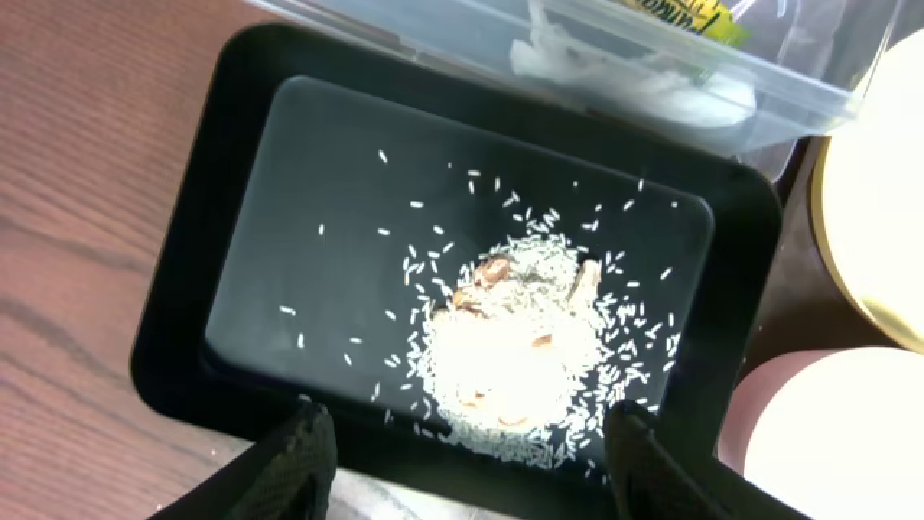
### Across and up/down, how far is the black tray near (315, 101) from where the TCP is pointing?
Left by 79 mm; up by 39 mm.

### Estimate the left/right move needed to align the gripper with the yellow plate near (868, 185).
Right by 220 mm.

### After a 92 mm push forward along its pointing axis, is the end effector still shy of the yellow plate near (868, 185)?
Yep.

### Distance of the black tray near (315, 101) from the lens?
Around 248 mm.

